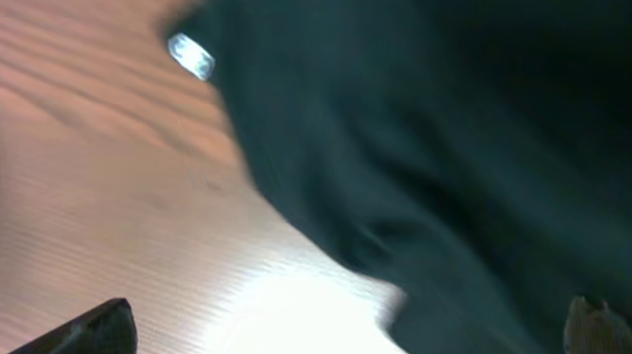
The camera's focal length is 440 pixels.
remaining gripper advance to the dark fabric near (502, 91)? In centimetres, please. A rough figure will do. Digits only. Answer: 17
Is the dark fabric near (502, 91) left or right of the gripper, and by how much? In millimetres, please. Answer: right 85
